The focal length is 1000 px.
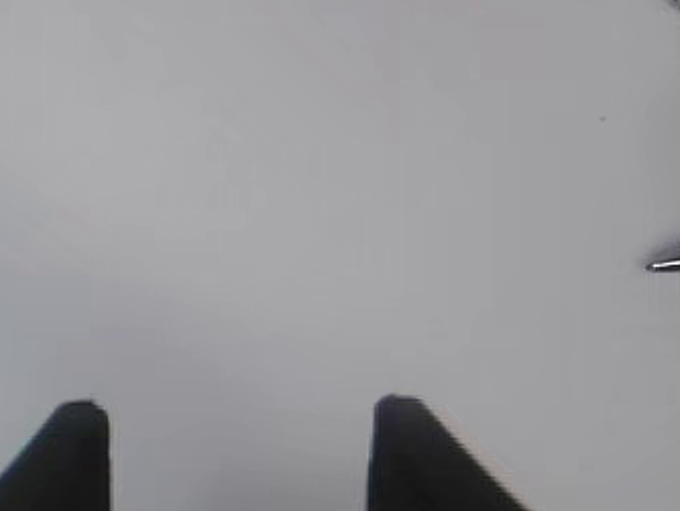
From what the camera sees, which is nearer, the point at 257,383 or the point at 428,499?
the point at 428,499

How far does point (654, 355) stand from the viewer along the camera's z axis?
412 mm

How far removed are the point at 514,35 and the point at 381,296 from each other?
0.373 feet

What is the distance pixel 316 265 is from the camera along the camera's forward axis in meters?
0.39

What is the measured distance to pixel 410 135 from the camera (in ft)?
1.29

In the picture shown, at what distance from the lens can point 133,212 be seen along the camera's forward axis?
1.225 ft

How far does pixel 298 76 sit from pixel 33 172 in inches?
4.23

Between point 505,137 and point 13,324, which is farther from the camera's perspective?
point 505,137

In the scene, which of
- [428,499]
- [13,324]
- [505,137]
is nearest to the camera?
[428,499]

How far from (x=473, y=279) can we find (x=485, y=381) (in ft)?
0.13

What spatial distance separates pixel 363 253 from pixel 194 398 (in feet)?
0.28

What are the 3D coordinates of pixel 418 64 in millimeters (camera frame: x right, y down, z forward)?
(30, -74, 392)

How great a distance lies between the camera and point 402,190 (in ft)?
1.29

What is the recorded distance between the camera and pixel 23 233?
366mm

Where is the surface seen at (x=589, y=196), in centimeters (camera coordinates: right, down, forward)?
(9.6, -2.3, 40.6)

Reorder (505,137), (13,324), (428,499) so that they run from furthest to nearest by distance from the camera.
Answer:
(505,137)
(13,324)
(428,499)

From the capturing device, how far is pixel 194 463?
0.38m

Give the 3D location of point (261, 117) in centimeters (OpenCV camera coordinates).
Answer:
(-3.0, -5.3, 38.1)

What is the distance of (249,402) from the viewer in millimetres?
384

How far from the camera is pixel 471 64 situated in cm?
39.5

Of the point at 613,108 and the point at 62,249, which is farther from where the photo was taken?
the point at 613,108

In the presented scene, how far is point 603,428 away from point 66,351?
21.0 cm

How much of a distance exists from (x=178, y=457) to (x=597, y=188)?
19.3cm
